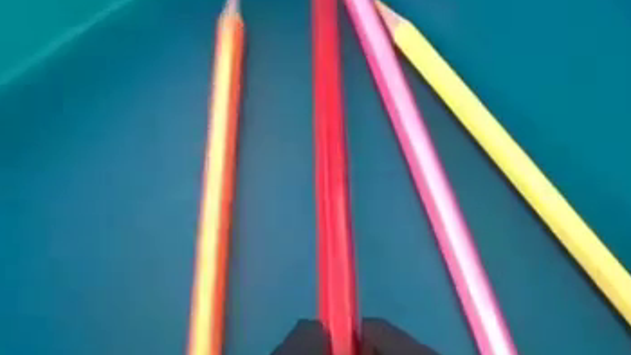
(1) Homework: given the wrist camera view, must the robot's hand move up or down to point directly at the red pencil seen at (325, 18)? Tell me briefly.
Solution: The answer is up.
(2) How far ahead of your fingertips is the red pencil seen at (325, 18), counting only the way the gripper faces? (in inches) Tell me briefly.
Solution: Around 3.3 in forward.
